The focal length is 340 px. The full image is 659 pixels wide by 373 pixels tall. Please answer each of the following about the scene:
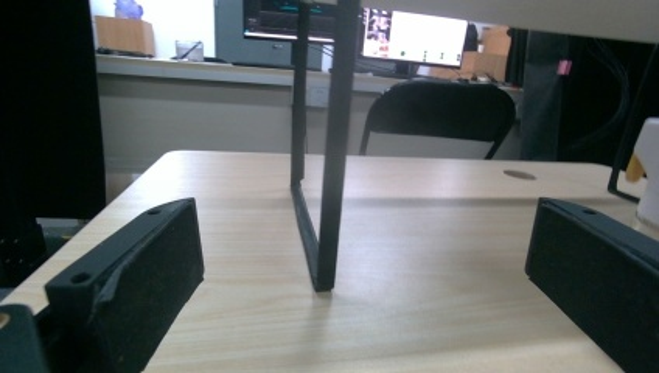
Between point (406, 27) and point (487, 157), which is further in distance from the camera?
point (406, 27)

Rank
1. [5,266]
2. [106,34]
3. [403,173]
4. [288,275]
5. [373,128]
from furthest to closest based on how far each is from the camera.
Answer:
[106,34]
[5,266]
[373,128]
[403,173]
[288,275]

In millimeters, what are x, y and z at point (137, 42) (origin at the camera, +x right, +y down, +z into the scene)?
(-2152, -1609, 3736)

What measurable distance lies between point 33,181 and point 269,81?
2.967ft

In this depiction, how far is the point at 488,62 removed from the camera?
88.58 inches

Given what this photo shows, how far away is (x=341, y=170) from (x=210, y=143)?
1444mm

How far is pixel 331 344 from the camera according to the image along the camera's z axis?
0.19 meters

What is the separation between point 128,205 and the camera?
32.8 cm

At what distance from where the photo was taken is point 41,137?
1048 millimetres

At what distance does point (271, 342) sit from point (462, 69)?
2.36 m

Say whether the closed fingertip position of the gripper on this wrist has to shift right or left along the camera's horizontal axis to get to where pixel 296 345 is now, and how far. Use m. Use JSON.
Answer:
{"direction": "left", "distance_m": 0.028}

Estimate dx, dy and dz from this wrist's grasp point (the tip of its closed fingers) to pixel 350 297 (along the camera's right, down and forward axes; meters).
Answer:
(0.004, 0.067, 0.112)

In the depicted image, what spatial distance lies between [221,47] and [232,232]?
4.27 metres

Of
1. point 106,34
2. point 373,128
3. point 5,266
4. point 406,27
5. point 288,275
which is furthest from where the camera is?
point 106,34

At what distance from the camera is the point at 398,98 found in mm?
939

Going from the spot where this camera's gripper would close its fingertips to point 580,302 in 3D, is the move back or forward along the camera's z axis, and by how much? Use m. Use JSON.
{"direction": "back", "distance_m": 0.038}

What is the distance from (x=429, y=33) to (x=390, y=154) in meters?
0.73

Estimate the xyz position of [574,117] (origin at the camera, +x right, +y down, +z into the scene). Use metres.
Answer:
(1.010, -0.287, 1.384)

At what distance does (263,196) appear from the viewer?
14.80 inches

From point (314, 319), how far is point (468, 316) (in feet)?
0.33

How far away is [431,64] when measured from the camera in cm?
184.7

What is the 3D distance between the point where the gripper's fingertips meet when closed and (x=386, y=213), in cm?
25.2

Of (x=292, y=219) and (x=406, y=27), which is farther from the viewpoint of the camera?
(x=406, y=27)

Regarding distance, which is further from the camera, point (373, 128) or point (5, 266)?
point (5, 266)

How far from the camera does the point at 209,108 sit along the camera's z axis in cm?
146.8

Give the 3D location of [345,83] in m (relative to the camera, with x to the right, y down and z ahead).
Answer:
(0.008, -0.055, 0.179)

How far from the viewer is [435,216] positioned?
1.184ft
